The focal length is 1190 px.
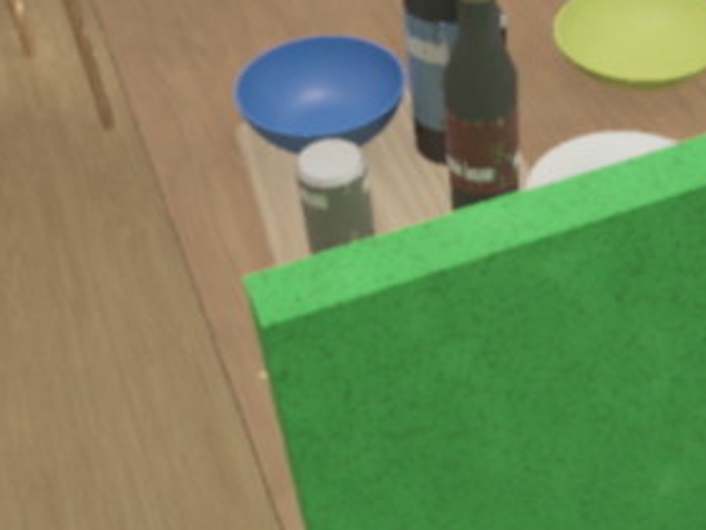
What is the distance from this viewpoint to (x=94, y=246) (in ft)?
7.868

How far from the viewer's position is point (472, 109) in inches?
36.26

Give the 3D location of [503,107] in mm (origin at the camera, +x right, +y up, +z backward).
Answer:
(117, 123, -923)

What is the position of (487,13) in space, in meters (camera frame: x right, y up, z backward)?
(0.100, 0.187, -0.879)

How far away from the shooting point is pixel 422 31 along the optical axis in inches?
38.65

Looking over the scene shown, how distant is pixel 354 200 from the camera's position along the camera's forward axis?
2.899 feet

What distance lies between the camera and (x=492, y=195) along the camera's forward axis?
98.1 cm

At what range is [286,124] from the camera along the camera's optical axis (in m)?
1.132

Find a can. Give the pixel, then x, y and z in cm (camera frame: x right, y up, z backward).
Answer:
(334,195), at (-1.3, 5.1, -87.4)

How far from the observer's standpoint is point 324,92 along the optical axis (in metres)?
1.156

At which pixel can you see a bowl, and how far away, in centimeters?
(321, 92), 115.6 centimeters

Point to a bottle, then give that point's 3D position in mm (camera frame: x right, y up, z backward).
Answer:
[480, 97], at (98, 129, -912)

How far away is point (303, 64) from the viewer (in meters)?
1.153
